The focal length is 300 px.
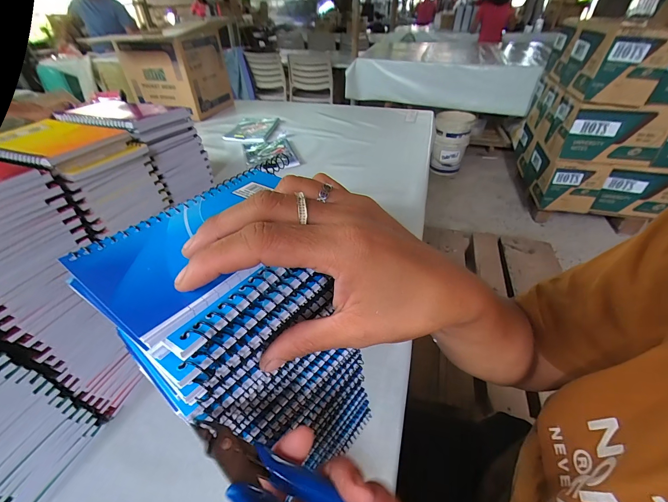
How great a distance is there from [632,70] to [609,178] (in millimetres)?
537

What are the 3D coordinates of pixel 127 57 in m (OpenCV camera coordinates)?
(-0.801, -0.743, 1.178)

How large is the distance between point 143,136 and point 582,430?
0.492 m

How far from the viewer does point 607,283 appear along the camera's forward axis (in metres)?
0.215

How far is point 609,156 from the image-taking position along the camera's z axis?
1.617m

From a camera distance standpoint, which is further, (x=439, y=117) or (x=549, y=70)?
(x=439, y=117)

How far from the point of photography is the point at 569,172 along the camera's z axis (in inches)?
66.36

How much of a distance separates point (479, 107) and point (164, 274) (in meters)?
2.877

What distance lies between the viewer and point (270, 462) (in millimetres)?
143

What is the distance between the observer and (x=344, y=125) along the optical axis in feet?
3.882

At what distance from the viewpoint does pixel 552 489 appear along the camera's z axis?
224 mm

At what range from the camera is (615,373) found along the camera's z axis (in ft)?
0.665

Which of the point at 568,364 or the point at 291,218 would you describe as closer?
the point at 291,218

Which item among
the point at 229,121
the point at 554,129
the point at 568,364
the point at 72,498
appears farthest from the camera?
the point at 554,129

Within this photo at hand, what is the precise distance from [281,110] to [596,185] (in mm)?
1760

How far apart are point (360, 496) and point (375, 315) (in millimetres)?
85

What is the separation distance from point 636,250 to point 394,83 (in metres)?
2.776

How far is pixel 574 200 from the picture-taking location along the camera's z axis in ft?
5.769

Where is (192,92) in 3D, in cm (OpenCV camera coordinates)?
(-56.1, -62.6, 120.4)

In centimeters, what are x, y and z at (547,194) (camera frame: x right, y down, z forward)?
(125.0, -32.7, 178.8)

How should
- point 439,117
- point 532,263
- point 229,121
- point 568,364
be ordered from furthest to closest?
point 439,117
point 532,263
point 229,121
point 568,364

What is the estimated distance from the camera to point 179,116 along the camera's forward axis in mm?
387

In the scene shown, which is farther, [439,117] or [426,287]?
[439,117]
